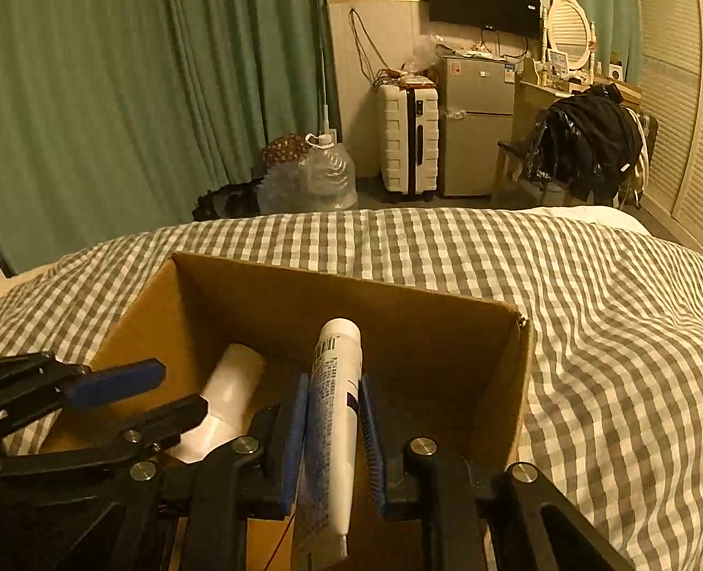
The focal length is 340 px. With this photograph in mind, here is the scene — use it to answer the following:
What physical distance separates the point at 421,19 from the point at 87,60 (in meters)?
1.703

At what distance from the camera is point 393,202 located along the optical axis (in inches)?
71.44

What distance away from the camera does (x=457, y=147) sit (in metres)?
1.609

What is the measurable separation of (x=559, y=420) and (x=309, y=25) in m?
2.180

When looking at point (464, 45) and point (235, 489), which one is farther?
point (464, 45)

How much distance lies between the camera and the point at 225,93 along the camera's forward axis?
1734mm

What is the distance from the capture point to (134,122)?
115.6cm

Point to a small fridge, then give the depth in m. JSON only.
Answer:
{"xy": [476, 119], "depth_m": 1.516}

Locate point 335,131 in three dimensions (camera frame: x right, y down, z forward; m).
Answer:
(-0.088, -0.949, 1.921)

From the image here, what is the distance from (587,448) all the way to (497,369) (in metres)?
0.089

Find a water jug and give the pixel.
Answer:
(323,179)

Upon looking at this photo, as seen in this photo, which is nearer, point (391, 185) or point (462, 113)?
point (462, 113)

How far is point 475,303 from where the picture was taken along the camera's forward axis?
5.72 inches

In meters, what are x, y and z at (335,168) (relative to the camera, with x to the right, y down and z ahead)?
(-0.067, -0.521, 1.445)

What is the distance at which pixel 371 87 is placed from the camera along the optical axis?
174.9 cm

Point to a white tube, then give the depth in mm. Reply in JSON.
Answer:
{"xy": [331, 420], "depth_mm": 95}

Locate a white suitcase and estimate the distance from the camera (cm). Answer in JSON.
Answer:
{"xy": [408, 136], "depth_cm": 155.0}

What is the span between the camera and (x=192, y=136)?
5.855 feet

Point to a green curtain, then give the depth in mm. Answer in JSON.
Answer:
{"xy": [116, 92], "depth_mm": 985}

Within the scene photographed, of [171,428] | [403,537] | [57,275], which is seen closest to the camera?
[171,428]

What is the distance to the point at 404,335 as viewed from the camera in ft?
0.587

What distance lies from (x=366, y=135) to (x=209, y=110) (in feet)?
3.295
